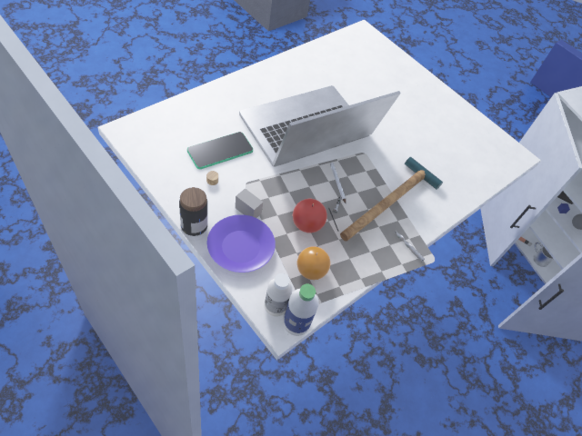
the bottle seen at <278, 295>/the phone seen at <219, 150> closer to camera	bottle
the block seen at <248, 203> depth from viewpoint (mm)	1191
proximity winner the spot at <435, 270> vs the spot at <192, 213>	spot at <192, 213>
